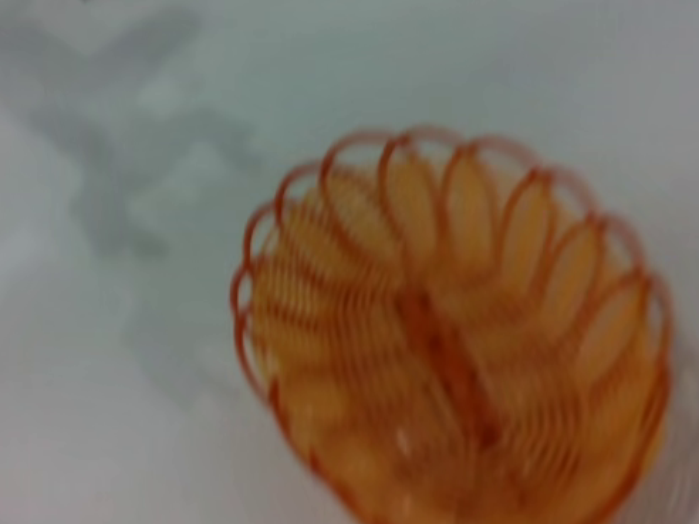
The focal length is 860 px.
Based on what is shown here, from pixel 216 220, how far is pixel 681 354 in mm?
231

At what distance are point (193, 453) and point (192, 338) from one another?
2.39 inches

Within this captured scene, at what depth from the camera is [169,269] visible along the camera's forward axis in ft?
1.409

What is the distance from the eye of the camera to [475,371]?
1.061ft

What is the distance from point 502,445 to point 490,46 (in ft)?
0.882

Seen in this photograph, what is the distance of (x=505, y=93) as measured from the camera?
46.5 cm

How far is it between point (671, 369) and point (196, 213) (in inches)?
9.59

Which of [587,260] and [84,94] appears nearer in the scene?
[587,260]

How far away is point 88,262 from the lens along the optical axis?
17.50 inches

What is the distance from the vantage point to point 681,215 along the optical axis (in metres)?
0.388

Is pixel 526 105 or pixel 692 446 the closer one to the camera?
pixel 692 446

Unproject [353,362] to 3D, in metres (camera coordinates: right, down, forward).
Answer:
(0.001, 0.039, 0.329)

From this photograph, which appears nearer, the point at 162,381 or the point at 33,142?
the point at 162,381

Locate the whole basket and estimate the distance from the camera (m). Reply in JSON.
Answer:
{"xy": [451, 345], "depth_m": 0.332}

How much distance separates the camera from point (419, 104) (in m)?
0.474

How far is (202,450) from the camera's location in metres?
0.355

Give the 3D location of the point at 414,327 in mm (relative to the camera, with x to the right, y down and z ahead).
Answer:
(25, 26, 338)

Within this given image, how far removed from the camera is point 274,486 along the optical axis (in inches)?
13.32
